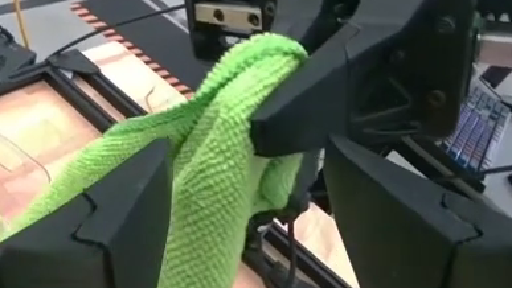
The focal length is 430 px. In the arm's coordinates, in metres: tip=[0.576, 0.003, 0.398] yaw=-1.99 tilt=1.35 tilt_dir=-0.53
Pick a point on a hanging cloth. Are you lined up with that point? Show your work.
Hanging cloth: pixel (209, 172)
Spot straight below the gripper: (252, 158)
Error right in the image: about -0.008 m
Error up in the image: about -0.002 m
Image right, in the arm's axes = (cos(yaw), sin(yaw)) = (cos(-1.99), sin(-1.99)) = (-0.407, -0.913)
Image up, in the arm's axes = (-sin(yaw), cos(yaw)) = (0.913, -0.407)
Move = error right * image right + error up * image up = -0.008 * (-0.407, -0.913) + (-0.002) * (0.913, -0.407) = (0.001, 0.008) m
Goal = tip + move = (0.576, 0.003) + (0.001, 0.008) = (0.577, 0.011) m
Distance to move = sqrt(0.001^2 + 0.008^2) = 0.008 m
Lined up (within 0.02 m)? 0.008 < 0.02, so yes
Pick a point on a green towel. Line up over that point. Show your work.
Green towel: pixel (252, 58)
Spot straight below the gripper: (252, 158)
Error right in the image: about -0.003 m
Error up in the image: about 0.029 m
Image right, in the arm's axes = (cos(yaw), sin(yaw)) = (cos(-1.99), sin(-1.99)) = (-0.407, -0.913)
Image up, in the arm's axes = (-sin(yaw), cos(yaw)) = (0.913, -0.407)
Move = error right * image right + error up * image up = -0.003 * (-0.407, -0.913) + 0.029 * (0.913, -0.407) = (0.028, -0.009) m
Goal = tip + move = (0.576, 0.003) + (0.028, -0.009) = (0.604, -0.006) m
Distance to move = sqrt(0.028^2 + (-0.009)^2) = 0.029 m
Lined up before the move (within 0.02 m)? 0.029 >= 0.02, so no
